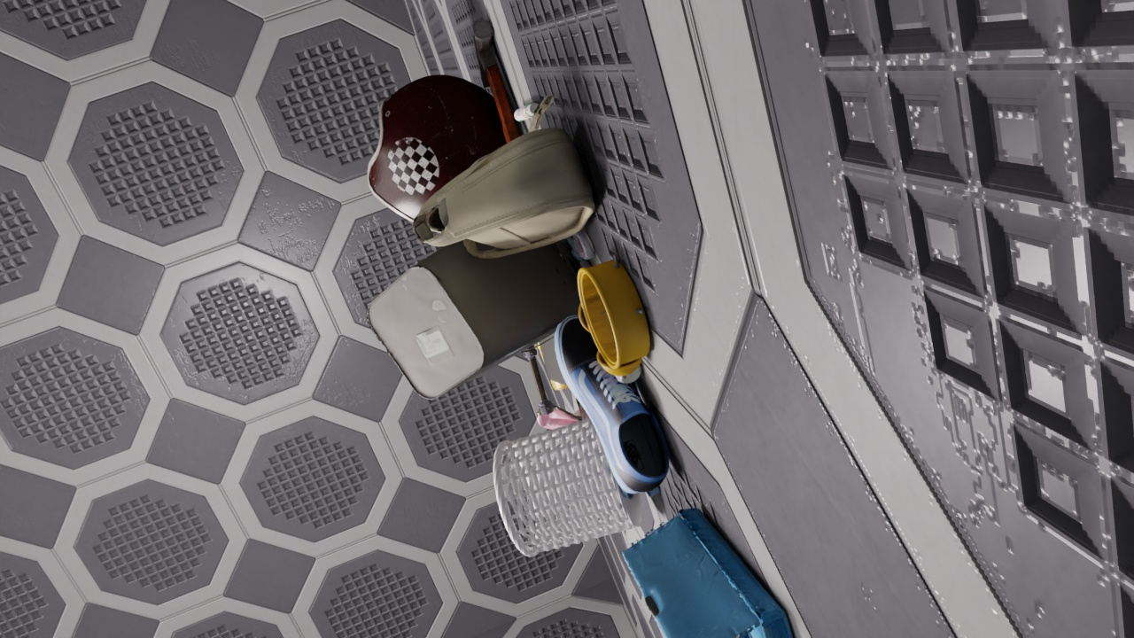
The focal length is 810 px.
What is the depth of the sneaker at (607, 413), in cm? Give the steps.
Edge pixels: (567, 317), (654, 488)
Physical span across the view ≈ 23.6 cm
Apparent span = sqrt((654 - 567)^2 + (488 - 317)^2) = 192 px
Depth = focal length * physical span / apparent span = 810 * 23.6 / 192 = 99.6 cm
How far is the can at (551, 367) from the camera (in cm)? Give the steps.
Edge pixels: (543, 341), (558, 390)
Physical span across the view ≈ 10.1 cm
Apparent span = sqrt((558 - 543)^2 + (390 - 341)^2) = 51 px
Depth = focal length * physical span / apparent span = 810 * 10.1 / 51 = 160.4 cm
